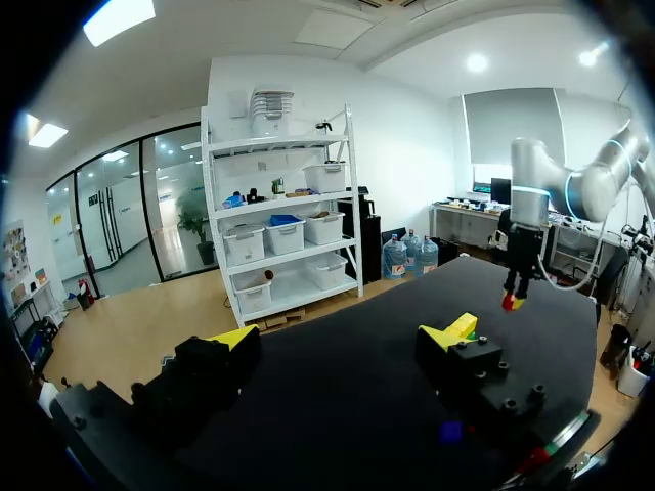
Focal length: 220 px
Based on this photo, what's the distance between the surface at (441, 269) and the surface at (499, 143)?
2.95 m
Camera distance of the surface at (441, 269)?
0.77 m
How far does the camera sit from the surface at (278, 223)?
1.64 m
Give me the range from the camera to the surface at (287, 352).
0.43 m
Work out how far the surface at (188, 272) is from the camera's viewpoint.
2.76 m
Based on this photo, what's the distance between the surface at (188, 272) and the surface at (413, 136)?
3.81 m
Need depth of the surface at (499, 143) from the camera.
2.21 m
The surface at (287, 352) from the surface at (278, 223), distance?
1.33 m
